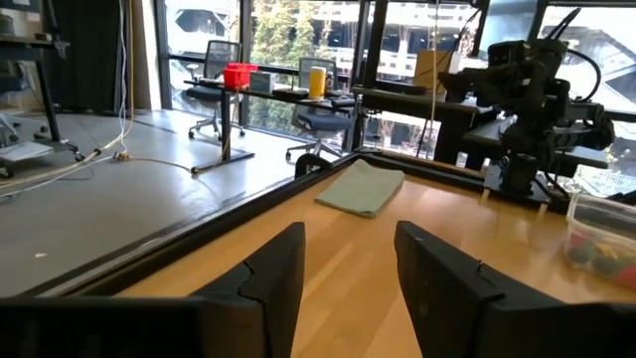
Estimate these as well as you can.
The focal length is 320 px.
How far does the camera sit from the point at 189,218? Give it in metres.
2.18
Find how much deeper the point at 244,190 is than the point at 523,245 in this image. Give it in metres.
2.18
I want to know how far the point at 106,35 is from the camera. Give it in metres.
3.92
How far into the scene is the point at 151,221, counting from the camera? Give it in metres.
2.09
